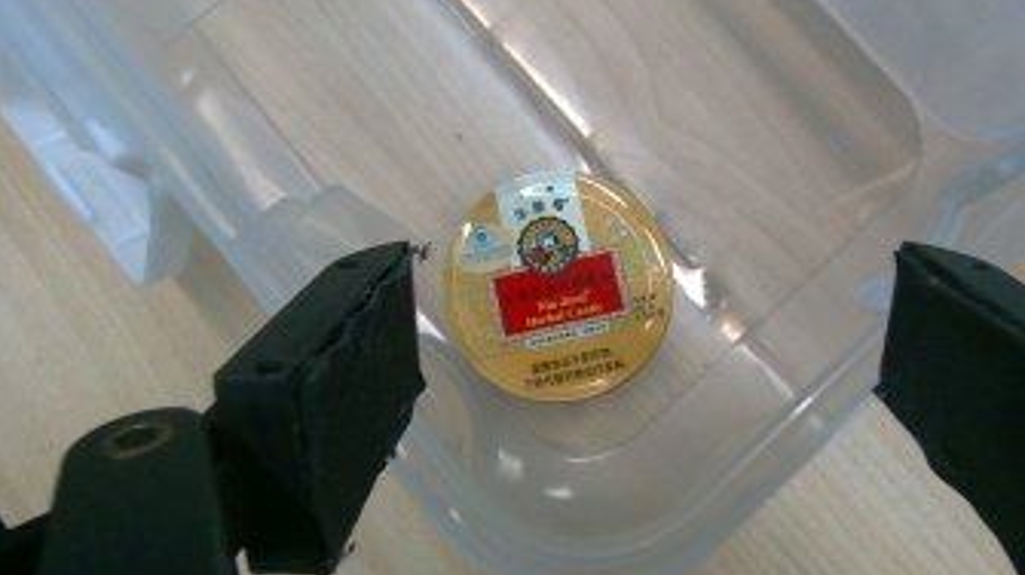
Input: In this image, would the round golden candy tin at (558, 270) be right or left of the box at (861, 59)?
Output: left
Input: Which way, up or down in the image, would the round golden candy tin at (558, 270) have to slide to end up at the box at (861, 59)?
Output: up
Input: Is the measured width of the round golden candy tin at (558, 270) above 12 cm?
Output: no
